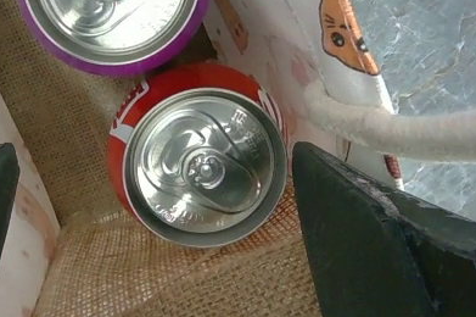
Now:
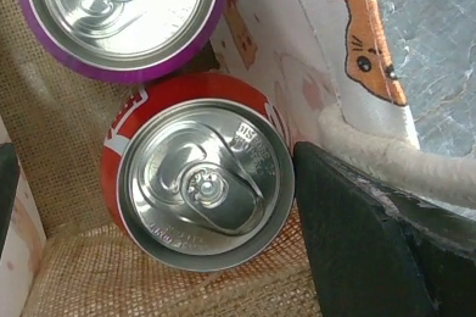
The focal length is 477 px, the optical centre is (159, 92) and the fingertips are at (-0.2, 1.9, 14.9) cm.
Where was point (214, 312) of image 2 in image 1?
[214, 282]
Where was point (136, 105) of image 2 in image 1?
[138, 96]
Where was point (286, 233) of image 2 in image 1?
[282, 206]
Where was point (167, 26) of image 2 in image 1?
[156, 21]
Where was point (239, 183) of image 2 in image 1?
[235, 165]
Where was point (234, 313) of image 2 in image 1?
[232, 282]
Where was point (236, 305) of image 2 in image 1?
[234, 274]
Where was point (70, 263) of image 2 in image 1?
[82, 249]
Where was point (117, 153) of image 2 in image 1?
[122, 141]
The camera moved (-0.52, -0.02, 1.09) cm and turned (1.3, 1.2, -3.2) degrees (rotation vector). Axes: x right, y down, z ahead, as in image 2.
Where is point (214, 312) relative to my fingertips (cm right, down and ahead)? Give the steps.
Match in image 1: (214, 282)
Lens distortion: small
With the camera's turn undone = (214, 282) rotated by (-1.3, -1.2, 3.2) degrees = (193, 297)
Parallax in x = 193 − 214 = -21 px
Pixels from centre = 193 − 159 = 34 px
Depth = (focal length × move right − pixels from centre × move ahead) ÷ parallax = (477 × (-0.52) − 34 × 1.09) ÷ (-21) = (-248.04 − 37.06) ÷ (-21) = -285.1 ÷ (-21) = 13.6 cm
Right of the camera = (x − centre x) × depth ÷ focal length = (214 − 159) × 13.6 ÷ 477 = 1.6 cm
Down from the camera = (y − centre y) × depth ÷ focal length = (312 − 92) × 13.6 ÷ 477 = 6.3 cm
From the fingertips = (right, down, depth) − fingertips = (1.6, 6.3, 13.6) − (-0.2, 1.9, 14.9) = (1.8, 4.4, -1.3) cm
Between the fingers? maybe
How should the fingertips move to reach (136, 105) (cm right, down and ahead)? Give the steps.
Match in image 1: (138, 96)
Lens distortion: too large to triangulate
Depth by eye ≈ 14.8 cm
Right of the camera = (x − centre x) × depth ÷ focal length = (136 − 159) × 14.8 ÷ 477 = -0.7 cm
Down from the camera = (y − centre y) × depth ÷ focal length = (105 − 92) × 14.8 ÷ 477 = 0.4 cm
From the fingertips = (right, down, depth) − fingertips = (-0.7, 0.4, 14.8) − (-0.2, 1.9, 14.9) = (-0.5, -1.5, -0.1) cm
Between the fingers? maybe
